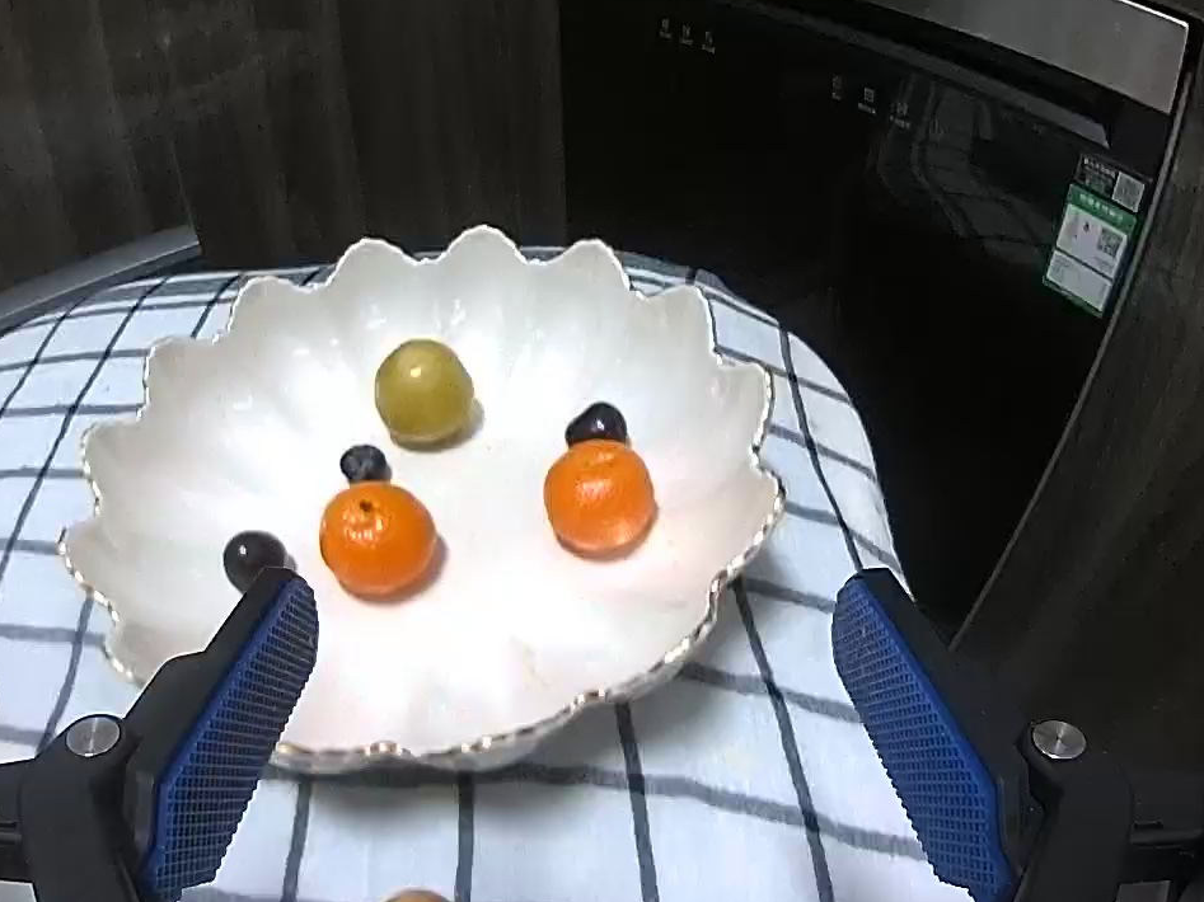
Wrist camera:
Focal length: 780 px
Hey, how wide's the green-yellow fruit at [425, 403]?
approx. 1.8 inches
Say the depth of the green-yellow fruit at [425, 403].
approx. 14.2 inches
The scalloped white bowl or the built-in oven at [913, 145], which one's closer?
the scalloped white bowl
